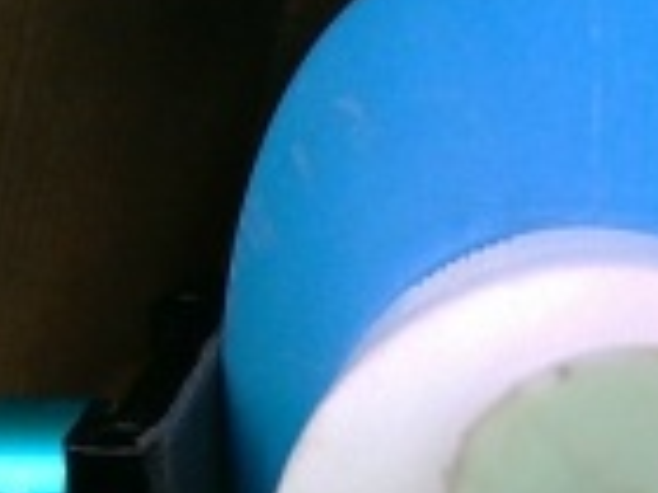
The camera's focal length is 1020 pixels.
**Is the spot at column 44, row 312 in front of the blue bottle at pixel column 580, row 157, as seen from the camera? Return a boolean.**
false

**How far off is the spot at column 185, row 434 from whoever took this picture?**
81 mm

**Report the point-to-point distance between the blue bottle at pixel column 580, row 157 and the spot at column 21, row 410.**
48 mm

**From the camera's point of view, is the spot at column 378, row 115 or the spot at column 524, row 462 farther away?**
the spot at column 378, row 115

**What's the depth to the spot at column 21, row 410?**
84 mm

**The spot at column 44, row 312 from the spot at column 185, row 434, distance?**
69 mm

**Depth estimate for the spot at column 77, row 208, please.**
144 mm

